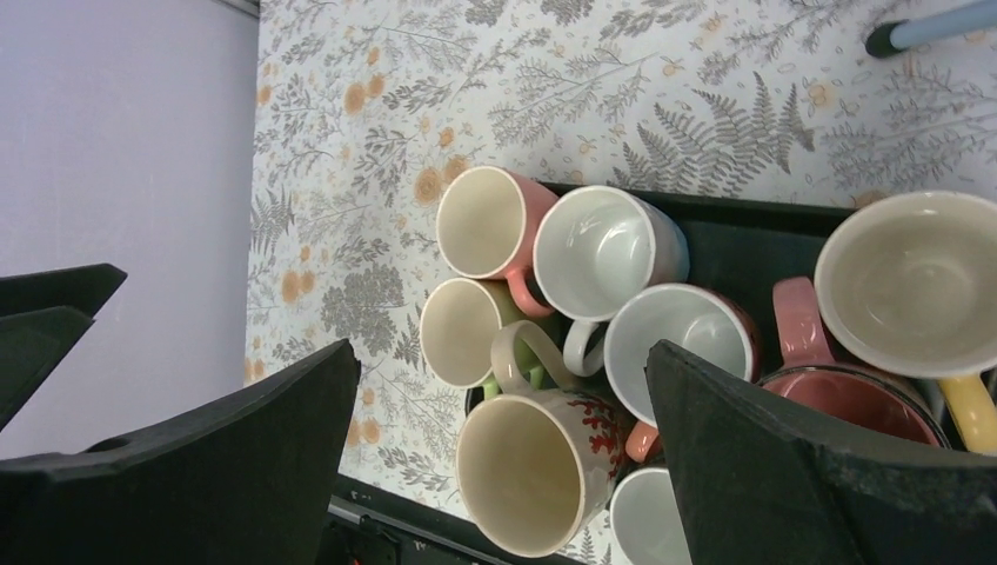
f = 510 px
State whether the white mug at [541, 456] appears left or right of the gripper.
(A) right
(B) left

A

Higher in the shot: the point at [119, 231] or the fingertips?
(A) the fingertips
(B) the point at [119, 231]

B

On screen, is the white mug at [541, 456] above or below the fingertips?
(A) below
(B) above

A

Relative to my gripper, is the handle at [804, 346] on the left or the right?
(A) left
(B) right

B

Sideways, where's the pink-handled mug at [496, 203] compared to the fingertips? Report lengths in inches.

left by 0.2 inches

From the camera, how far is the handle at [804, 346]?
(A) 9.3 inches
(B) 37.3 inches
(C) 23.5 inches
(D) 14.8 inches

A

